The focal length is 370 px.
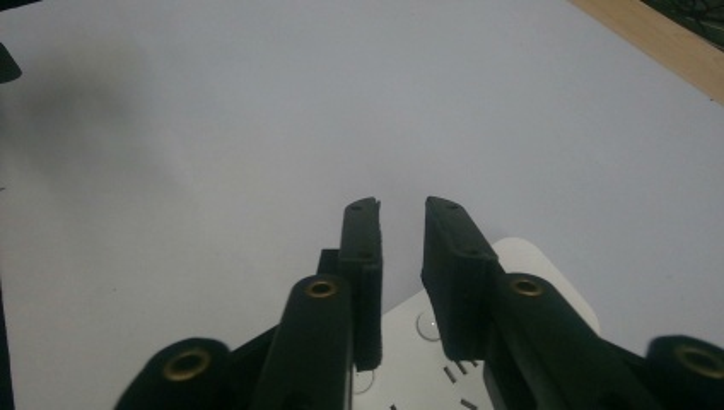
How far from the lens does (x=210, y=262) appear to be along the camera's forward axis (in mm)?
225

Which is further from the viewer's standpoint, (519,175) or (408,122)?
(408,122)

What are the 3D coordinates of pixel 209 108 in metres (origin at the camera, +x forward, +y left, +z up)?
(0.287, 0.118, 0.075)

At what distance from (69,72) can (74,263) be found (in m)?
0.18

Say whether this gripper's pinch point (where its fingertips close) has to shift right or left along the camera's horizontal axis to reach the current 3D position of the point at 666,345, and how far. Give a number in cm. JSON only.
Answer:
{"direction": "right", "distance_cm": 3.9}

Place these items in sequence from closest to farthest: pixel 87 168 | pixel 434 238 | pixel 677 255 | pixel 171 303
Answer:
pixel 434 238, pixel 171 303, pixel 677 255, pixel 87 168

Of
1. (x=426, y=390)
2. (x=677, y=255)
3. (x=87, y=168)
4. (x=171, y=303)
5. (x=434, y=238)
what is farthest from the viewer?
(x=87, y=168)

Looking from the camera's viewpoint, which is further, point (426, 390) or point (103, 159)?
point (103, 159)

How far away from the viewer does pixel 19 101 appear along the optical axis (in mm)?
286

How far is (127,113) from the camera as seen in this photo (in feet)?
0.93

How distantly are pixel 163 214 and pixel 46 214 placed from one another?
0.07 meters

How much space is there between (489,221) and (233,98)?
214mm

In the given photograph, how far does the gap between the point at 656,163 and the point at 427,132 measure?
169mm

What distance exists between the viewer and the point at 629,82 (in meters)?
0.31

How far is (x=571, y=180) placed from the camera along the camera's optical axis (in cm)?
26.1

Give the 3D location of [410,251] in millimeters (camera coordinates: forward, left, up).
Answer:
(231, -31, -29)

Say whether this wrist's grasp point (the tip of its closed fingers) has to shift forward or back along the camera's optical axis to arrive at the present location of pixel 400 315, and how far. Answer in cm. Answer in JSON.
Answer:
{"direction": "forward", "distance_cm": 6.7}

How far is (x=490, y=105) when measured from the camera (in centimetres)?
29.5

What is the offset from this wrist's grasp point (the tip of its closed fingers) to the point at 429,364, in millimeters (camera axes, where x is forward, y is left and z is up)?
(56, -22, -66)

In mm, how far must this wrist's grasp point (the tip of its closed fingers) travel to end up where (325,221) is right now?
132

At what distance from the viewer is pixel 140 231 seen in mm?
234

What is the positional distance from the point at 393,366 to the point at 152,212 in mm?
181

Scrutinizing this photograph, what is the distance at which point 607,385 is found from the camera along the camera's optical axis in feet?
0.16

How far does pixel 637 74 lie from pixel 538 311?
35.3 centimetres

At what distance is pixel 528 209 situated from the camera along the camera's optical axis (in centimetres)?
24.8

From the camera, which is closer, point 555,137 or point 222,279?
point 222,279

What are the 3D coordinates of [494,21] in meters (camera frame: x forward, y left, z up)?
(0.348, -0.125, 0.173)
